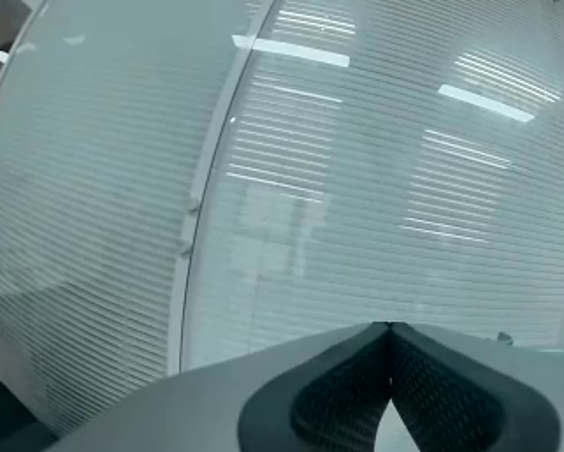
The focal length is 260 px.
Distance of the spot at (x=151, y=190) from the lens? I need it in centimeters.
67.6 centimeters

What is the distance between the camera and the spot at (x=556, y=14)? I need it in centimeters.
46.2 centimeters

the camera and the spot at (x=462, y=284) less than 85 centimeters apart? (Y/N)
Y

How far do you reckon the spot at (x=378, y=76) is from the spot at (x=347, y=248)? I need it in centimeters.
45.8 centimeters

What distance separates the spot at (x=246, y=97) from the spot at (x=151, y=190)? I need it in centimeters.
32.6 centimeters

